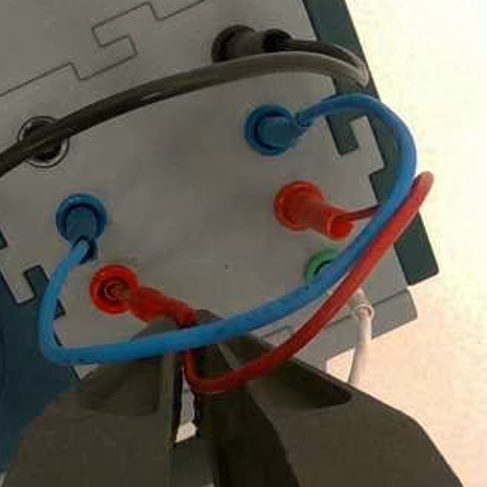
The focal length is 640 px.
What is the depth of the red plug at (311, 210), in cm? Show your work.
Physical span ≈ 2.2 cm
Edges: (276, 196), (351, 226)
Apparent span = √((351 - 276)² + (226 - 196)²) = 81 px
Depth = focal length · physical span / apparent span = 640 · 2.2 / 81 = 17.4 cm
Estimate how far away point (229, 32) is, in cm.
16.8
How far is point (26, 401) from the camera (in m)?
0.189
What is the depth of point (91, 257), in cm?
17.8
